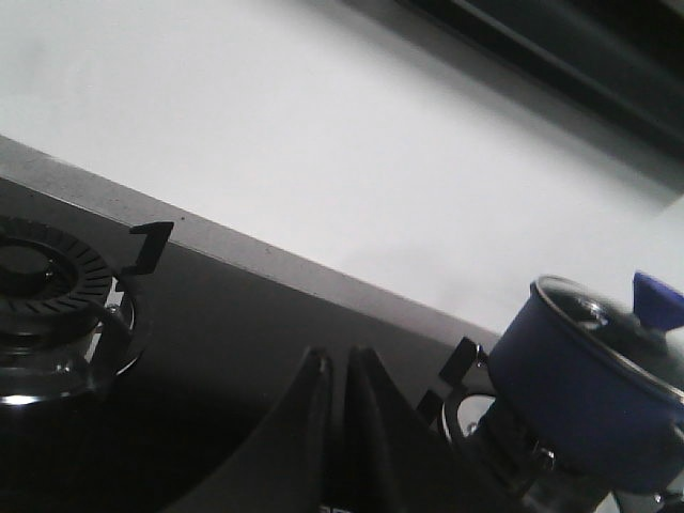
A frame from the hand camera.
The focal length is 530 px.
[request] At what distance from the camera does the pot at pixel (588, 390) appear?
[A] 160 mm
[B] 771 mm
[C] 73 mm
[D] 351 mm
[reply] [D]
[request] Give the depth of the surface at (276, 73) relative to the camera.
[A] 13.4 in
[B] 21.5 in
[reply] [B]
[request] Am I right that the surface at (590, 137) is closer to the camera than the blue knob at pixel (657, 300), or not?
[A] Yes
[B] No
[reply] [B]
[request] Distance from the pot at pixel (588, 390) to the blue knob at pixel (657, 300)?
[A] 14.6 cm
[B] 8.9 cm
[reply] [B]
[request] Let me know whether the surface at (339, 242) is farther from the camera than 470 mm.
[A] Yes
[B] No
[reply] [A]
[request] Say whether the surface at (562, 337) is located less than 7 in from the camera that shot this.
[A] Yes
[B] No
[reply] [B]
